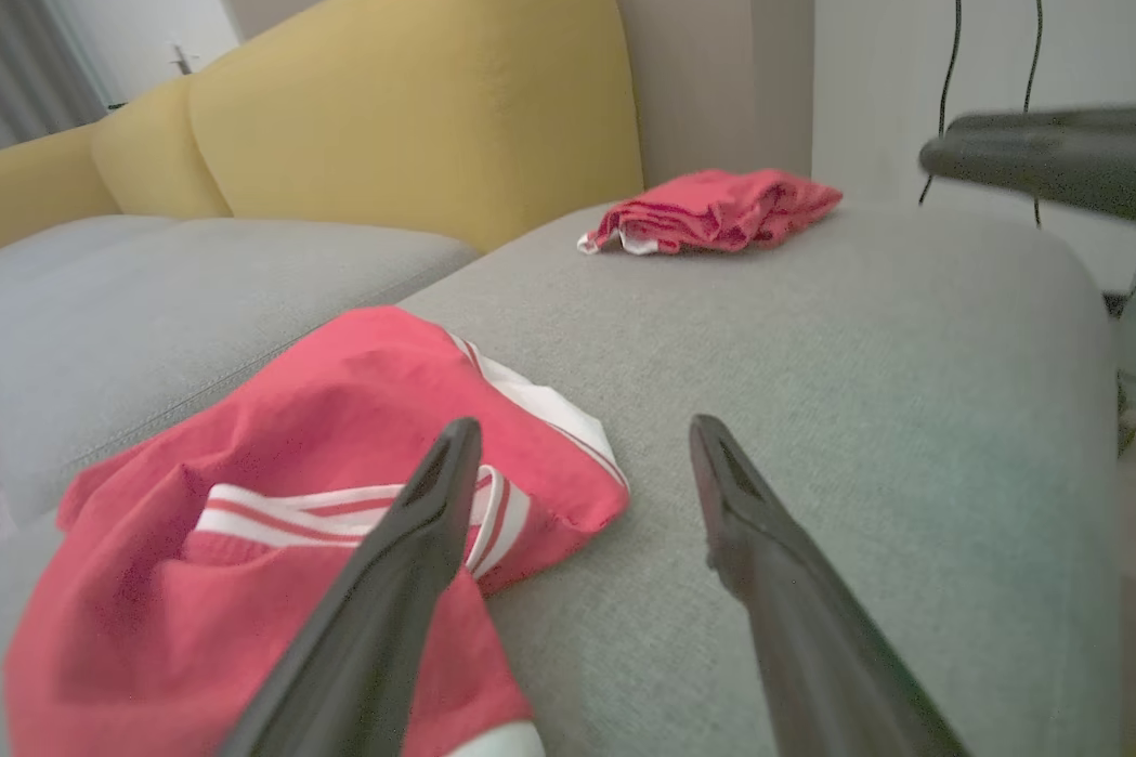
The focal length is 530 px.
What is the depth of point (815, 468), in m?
0.219
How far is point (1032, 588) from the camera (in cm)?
17.3
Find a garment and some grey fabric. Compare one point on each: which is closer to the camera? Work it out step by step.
Garment: at (717, 211), depth: about 36.3 cm
Grey fabric: at (890, 347), depth: about 27.9 cm
Comparison: 27.9 < 36.3
Closer: grey fabric
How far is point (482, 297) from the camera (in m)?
0.411
